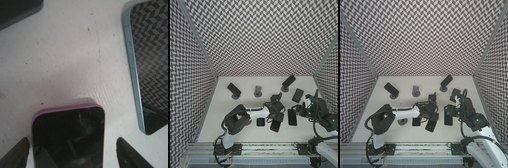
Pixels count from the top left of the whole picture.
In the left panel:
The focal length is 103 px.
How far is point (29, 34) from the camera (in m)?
0.087
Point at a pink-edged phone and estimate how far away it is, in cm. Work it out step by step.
Location: (68, 136)
Edge pixels: (31, 135), (104, 135)
Size in the image = 104 − 31 = 73 px
Actual size ≈ 7.2 cm
Depth = focal length × actual size / size in the image = 103 × 7.2 / 73 = 10.2 cm
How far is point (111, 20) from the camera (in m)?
0.107
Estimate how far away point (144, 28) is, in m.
0.113
